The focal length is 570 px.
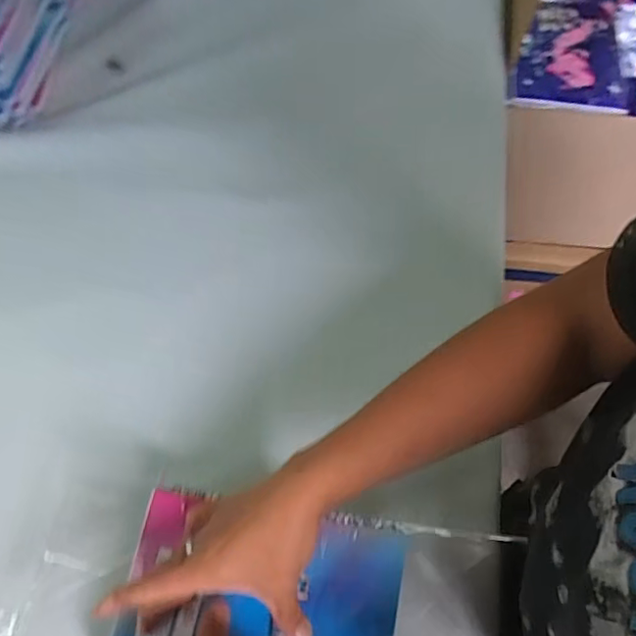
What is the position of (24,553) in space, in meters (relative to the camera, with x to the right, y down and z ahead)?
(-0.245, 0.204, 0.471)

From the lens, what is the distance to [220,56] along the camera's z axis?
760mm

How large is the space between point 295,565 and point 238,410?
0.645ft

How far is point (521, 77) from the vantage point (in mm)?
767

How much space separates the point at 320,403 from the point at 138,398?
0.175 meters

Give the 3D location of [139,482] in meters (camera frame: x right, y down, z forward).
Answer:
(-0.153, 0.150, 0.489)

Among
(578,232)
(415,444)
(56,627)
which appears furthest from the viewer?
(578,232)

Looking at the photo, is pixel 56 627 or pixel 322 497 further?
pixel 56 627

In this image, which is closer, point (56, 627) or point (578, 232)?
point (56, 627)

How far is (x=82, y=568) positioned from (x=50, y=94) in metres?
0.544

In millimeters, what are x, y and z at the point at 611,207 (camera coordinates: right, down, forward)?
(412, -144, 789)

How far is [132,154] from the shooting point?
0.661 meters

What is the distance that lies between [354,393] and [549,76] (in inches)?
20.62

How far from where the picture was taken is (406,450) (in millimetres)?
338

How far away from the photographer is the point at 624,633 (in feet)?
0.748

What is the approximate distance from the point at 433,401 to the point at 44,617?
358 mm

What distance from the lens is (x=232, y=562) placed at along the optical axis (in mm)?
344

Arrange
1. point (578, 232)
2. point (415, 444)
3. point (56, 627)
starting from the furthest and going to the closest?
point (578, 232), point (56, 627), point (415, 444)

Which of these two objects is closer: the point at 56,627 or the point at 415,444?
the point at 415,444

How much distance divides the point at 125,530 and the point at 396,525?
0.763ft

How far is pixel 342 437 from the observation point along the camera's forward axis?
35.5 cm

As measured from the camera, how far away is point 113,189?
2.145 ft

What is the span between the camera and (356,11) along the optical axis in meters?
0.993
